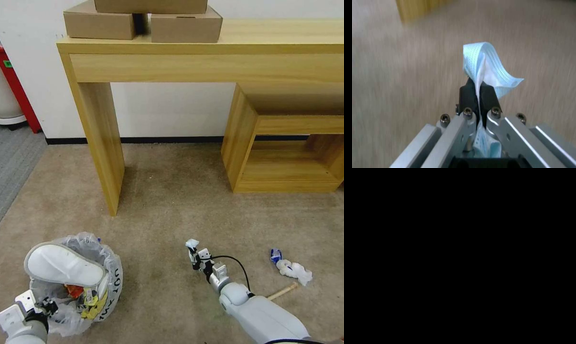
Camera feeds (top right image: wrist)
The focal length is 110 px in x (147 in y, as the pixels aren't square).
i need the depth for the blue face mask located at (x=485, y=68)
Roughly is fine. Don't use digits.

thirteen centimetres

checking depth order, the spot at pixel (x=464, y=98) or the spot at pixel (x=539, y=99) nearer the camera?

the spot at pixel (x=464, y=98)

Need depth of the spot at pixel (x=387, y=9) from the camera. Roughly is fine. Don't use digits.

fifty-three centimetres

